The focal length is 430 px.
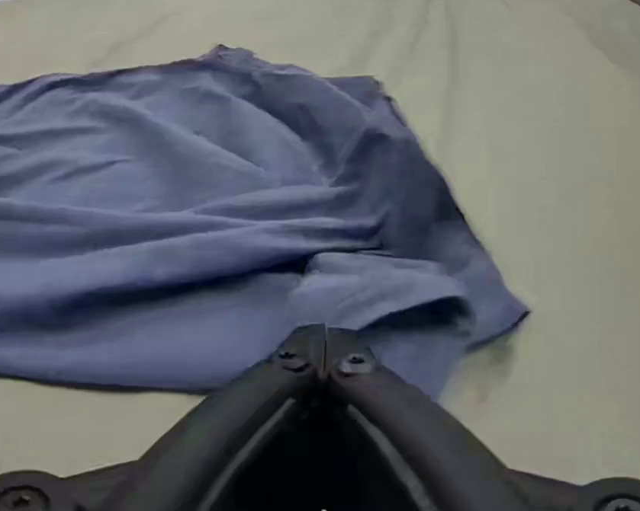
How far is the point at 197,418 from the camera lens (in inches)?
3.22

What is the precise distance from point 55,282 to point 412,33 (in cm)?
49.6

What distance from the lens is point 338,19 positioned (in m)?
0.55

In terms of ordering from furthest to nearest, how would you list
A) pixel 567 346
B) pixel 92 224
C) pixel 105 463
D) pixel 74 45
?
pixel 74 45 → pixel 92 224 → pixel 567 346 → pixel 105 463

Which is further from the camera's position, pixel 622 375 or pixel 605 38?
pixel 605 38

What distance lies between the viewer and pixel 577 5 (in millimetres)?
626

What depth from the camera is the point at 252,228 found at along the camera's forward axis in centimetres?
23.5

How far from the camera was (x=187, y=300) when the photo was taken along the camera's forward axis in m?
0.22

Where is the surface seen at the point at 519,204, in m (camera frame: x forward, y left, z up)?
(0.278, -0.137, 0.030)

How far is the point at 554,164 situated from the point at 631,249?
0.319 feet

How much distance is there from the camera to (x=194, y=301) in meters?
0.22

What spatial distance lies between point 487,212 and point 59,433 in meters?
0.28

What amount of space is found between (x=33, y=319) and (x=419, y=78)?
0.39m

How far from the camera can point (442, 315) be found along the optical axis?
0.700ft

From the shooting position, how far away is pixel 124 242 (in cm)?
23.7

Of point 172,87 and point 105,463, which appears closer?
point 105,463

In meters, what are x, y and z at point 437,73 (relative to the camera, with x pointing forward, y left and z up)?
(0.414, -0.125, 0.187)

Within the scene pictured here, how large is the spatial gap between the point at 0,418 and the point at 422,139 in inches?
13.40

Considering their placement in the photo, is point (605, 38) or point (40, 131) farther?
point (605, 38)

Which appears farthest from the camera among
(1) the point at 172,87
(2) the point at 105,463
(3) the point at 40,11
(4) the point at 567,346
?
(3) the point at 40,11

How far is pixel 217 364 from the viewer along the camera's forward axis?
194mm

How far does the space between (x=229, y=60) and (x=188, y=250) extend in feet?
0.73

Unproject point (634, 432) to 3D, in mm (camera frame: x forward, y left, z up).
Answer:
(168, -146, -97)
